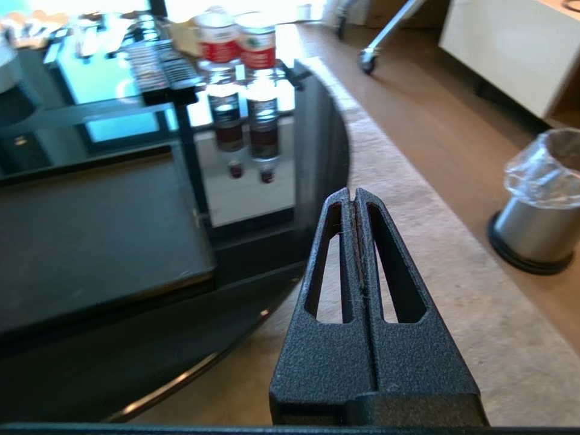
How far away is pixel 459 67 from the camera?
1.77m

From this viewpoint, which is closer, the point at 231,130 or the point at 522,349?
the point at 231,130

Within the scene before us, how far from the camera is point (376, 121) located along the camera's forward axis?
1.47m

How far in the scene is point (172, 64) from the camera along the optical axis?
747mm

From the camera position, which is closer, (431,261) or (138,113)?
(138,113)

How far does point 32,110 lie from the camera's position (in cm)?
67.6

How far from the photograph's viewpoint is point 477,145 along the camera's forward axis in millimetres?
1369

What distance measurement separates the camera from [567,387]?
770mm

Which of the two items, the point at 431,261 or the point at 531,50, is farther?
the point at 531,50

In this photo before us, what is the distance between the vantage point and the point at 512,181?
849 mm

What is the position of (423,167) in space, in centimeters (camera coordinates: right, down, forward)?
(44.1, -16.4, 128.0)

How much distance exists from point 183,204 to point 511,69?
1.38 m

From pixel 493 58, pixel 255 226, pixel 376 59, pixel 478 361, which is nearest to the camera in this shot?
pixel 255 226

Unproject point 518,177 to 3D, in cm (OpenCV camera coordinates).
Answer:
(50.3, -8.7, 83.6)

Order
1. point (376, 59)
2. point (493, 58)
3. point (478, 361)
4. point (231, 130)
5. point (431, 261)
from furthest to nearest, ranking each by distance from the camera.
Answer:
point (376, 59) → point (493, 58) → point (431, 261) → point (478, 361) → point (231, 130)

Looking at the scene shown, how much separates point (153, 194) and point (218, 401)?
483 millimetres

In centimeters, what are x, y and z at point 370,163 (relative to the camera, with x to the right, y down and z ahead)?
(26.2, -17.4, 127.3)

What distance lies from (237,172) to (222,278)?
0.20m

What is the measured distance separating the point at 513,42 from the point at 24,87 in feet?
4.70

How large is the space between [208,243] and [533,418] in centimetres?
73.5

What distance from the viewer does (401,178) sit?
122.5 centimetres

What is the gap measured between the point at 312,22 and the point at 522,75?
1.21m

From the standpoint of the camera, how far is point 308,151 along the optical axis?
23.56 inches
